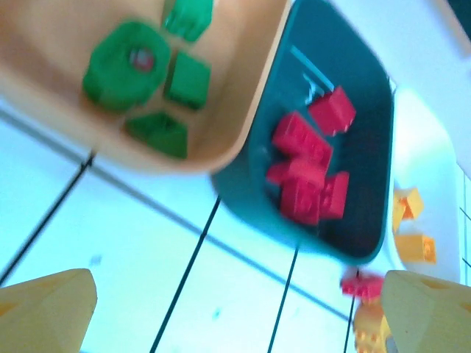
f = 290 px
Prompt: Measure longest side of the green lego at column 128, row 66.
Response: 6.5 cm

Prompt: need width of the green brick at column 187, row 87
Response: 3.2 cm

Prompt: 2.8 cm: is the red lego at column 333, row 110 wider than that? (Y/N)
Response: Y

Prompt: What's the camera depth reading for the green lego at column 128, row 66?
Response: 18.6 cm

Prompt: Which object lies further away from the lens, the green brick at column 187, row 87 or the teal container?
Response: the teal container

